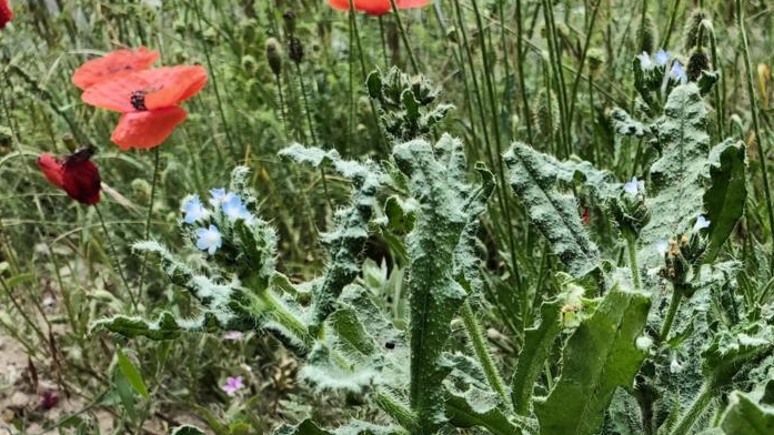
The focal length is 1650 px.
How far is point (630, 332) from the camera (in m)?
0.347
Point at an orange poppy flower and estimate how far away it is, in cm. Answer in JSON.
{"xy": [147, 88], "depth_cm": 54.1}
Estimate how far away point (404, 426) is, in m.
0.371
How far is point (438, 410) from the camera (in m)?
0.370
